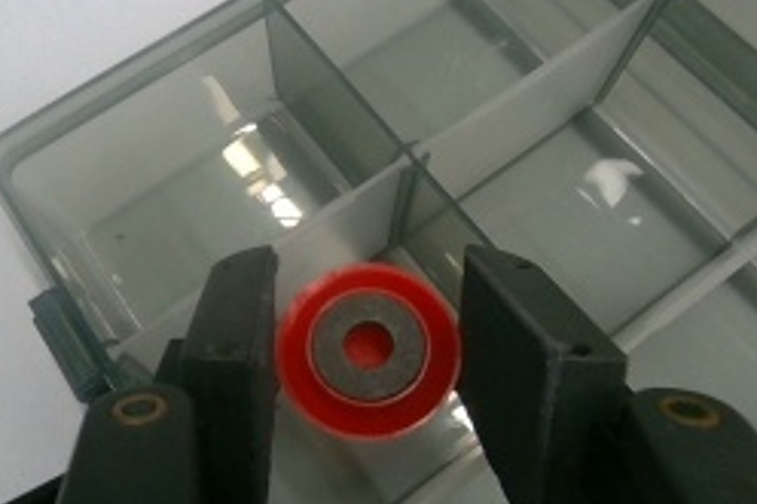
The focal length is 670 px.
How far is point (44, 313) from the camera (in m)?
0.121
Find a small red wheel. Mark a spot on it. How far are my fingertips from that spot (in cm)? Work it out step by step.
Where the fingertips would meet: pixel (359, 313), depth ≈ 11.2 cm
Small red wheel: pixel (367, 343), depth ≈ 9.0 cm
Forward = object depth - fingertip depth = 9.0 - 11.2 = -2.2 cm
Right of the fingertips ≈ -0.1 cm
Down from the fingertips ≈ 0.3 cm
Distance = √(forward² + right² + down²) = √((-2.2)² + (-0.1)² + 0.3²) = 2.2 cm
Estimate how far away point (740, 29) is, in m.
0.169
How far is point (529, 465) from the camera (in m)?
0.073
